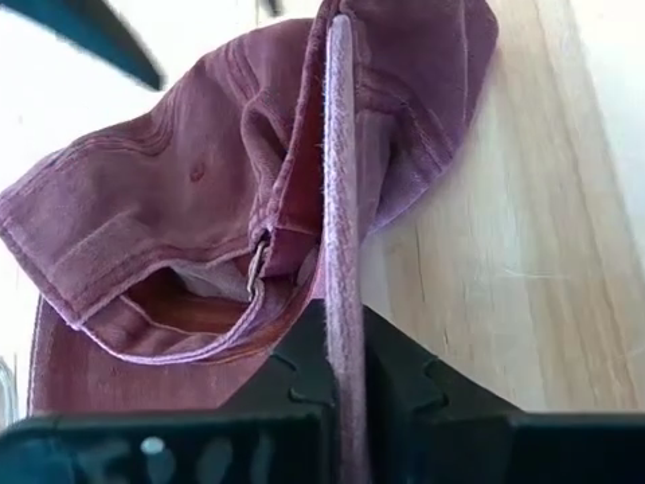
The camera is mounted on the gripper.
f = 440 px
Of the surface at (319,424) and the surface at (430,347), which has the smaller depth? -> The surface at (319,424)
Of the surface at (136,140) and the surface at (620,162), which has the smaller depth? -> The surface at (620,162)
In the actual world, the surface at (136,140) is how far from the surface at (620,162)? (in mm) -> 172 millimetres
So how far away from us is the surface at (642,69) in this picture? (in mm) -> 130 millimetres
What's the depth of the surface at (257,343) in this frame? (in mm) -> 142 millimetres
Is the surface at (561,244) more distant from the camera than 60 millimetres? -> Yes
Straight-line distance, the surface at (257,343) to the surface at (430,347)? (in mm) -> 58 millimetres
